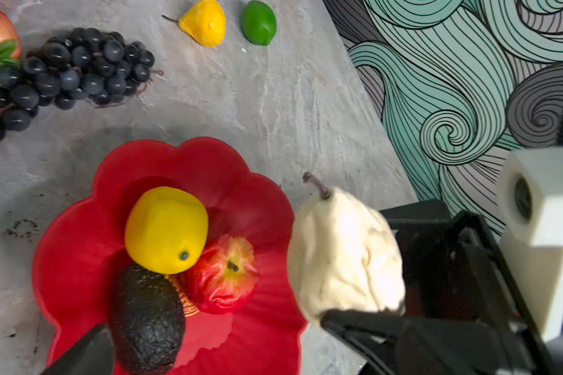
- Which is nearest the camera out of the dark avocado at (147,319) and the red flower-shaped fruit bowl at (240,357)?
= dark avocado
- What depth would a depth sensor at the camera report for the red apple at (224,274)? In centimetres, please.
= 26.4
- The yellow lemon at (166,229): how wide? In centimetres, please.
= 6.8
